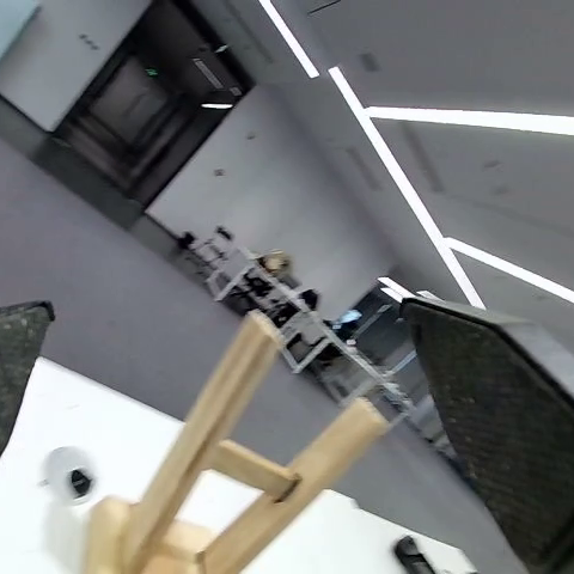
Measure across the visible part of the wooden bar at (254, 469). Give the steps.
Real span ≈ 2.6 cm
Edge pixels: (247, 484), (261, 456)
Span in the image = sqrt((261 - 247)^2 + (484 - 456)^2) = 31 px
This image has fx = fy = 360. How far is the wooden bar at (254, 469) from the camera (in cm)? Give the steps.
Depth = focal length * real span / span in the image = 360 * 2.6 / 31 = 30.2 cm
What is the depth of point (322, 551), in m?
0.56
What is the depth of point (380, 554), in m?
0.69
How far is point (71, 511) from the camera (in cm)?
31.2
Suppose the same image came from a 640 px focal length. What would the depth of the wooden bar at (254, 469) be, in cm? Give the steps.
Depth = focal length * real span / span in the image = 640 * 2.6 / 31 = 53.7 cm
